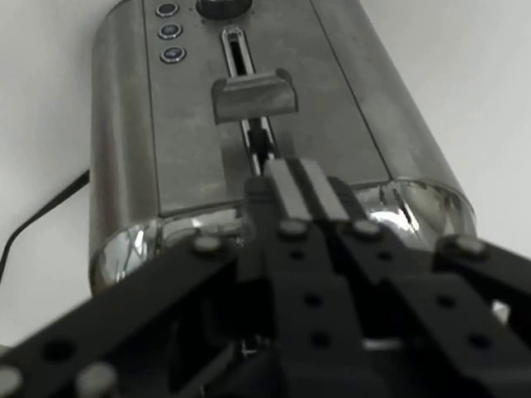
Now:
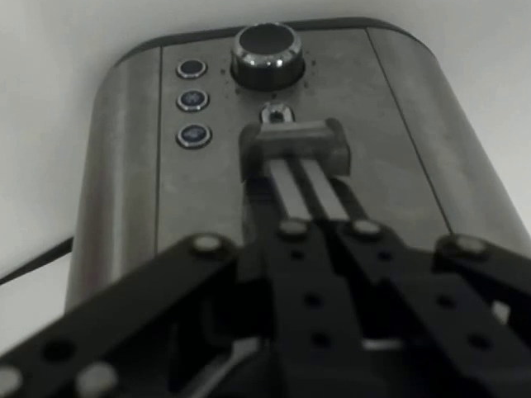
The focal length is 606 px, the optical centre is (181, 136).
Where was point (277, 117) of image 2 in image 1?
[234, 39]
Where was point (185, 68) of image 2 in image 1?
[162, 9]
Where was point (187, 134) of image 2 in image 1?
[167, 53]
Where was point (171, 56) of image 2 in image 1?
[150, 2]
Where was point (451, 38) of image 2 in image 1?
out of view
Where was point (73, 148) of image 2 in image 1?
[82, 95]
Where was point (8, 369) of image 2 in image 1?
on the gripper
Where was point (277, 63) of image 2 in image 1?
out of view
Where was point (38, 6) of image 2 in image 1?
out of view
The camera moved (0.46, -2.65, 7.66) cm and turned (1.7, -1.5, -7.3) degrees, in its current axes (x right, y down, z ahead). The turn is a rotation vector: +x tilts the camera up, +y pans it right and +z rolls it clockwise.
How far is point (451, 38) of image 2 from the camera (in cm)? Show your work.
In image 1: out of view, so can't triangulate
Estimated depth ≈ 25.0 cm
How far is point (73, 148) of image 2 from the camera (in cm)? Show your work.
In image 1: (82, 95)
Lens distortion: small
With the camera's turn undone = (82, 95) rotated by (-1.7, 1.5, 7.3) degrees = (103, 102)
Shift in y = 102 − 148 = -46 px
Pixels from centre = 102 − 136 = -34 px
Depth = (focal length × move down − pixels from centre × move ahead) / shift = (606 × (-2.65) − (-34) × 7.66) / (-46) = (-1605.9 − (-260.44)) / (-46) = -1345.46 / (-46) = 29.2 cm
